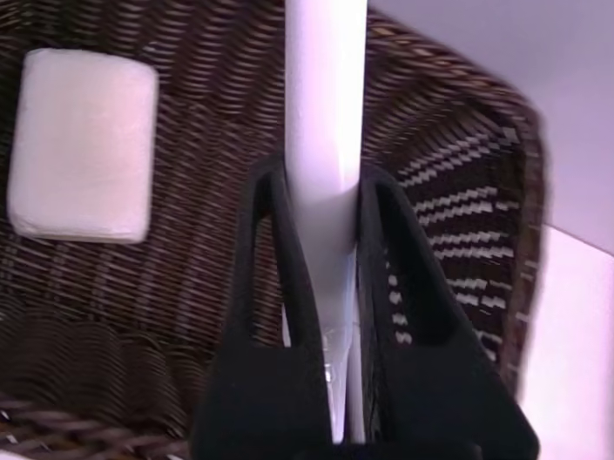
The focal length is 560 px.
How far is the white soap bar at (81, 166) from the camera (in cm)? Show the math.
Physical size ~ 9.2 cm
Edges: (76, 239), (90, 52)
Apparent size = sqrt((90 - 76)**2 + (239 - 52)**2) = 188 px
Distance from the camera = focal length * physical size / apparent size = 560 * 9.2 / 188 = 27.4 cm
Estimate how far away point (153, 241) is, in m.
0.290
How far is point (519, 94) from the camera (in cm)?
27.7
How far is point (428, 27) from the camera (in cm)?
25.8
